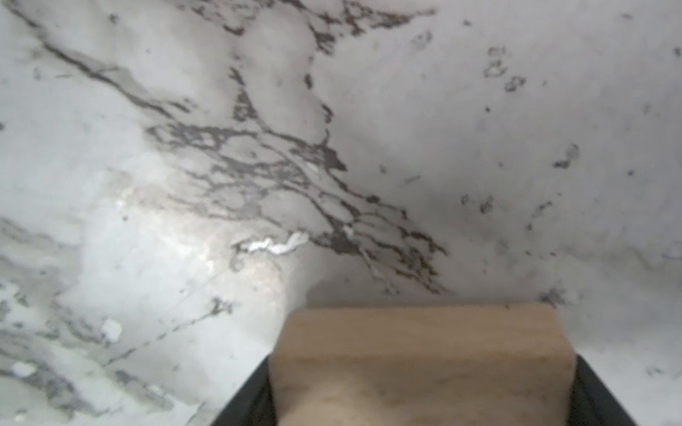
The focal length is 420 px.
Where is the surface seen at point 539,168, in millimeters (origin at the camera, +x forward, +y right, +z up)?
(84, 43, 9)

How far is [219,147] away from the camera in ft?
0.30

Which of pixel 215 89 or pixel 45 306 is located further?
pixel 45 306

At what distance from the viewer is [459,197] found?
8.9cm

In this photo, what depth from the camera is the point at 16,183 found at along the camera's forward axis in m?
0.10

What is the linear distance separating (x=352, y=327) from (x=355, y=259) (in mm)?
13

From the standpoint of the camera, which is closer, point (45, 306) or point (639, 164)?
point (639, 164)

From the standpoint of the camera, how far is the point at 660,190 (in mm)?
82

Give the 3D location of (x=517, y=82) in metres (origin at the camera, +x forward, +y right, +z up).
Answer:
(0.078, 0.035, 0.025)

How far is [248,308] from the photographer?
0.11 meters

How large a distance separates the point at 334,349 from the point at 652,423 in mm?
89

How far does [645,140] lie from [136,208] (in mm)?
110

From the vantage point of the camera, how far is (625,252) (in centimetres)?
8.9

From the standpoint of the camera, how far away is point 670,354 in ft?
0.32

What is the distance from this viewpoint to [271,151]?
0.299 feet

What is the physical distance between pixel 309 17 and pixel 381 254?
5.0 centimetres

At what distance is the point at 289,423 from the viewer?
0.10 m

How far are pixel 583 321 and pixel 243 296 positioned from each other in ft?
0.26

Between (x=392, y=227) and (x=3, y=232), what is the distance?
82 mm

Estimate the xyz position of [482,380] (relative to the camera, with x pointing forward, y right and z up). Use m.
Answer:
(0.085, 0.028, -0.030)

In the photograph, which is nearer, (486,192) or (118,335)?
(486,192)
